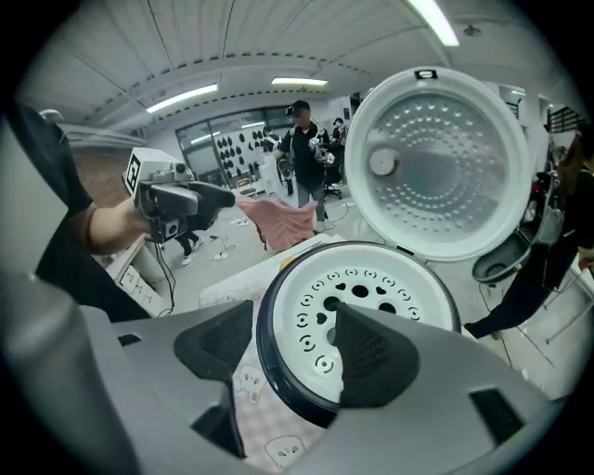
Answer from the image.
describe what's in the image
A wrist or handheld gripper camera looks at a round white appliance with its lid up, while another gripper holds a pink cloth and people stand around the room behind.
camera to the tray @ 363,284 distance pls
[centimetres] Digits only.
21.1
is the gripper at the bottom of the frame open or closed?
It's open.
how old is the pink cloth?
Can't tell from the photo.
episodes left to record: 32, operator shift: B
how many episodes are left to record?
32 episodes
